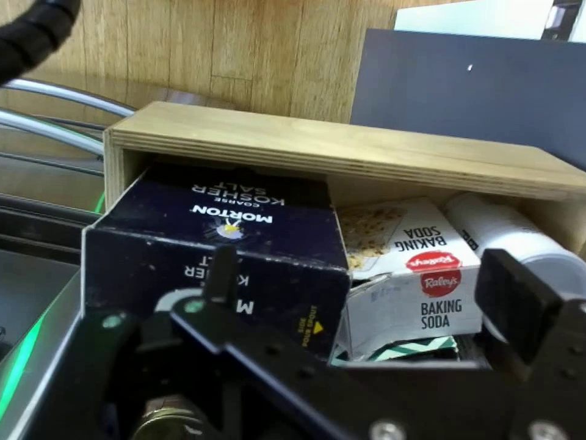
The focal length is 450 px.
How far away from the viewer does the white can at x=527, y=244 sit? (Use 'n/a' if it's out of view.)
290 mm

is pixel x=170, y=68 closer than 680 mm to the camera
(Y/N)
N

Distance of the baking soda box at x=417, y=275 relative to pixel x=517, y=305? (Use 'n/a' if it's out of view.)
140 mm

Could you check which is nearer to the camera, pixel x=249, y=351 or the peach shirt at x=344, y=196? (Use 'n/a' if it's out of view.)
n/a

